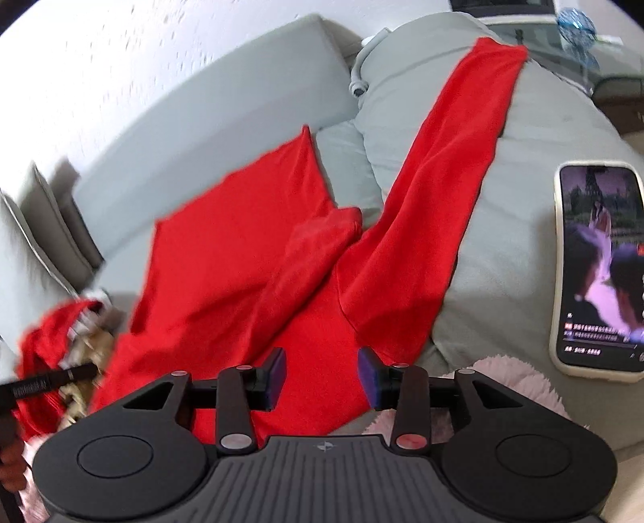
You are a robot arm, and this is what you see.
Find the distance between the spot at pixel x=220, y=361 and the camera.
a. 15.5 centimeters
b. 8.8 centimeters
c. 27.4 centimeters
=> c
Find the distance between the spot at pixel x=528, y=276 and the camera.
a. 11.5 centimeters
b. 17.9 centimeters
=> b
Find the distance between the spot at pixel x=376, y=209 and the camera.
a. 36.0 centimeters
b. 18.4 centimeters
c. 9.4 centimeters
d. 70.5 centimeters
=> a
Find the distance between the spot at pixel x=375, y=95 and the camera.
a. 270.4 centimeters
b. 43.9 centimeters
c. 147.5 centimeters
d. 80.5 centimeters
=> b
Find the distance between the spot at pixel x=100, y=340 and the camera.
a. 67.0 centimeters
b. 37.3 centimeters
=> b
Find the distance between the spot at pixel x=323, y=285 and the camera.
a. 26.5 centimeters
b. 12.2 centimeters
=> a
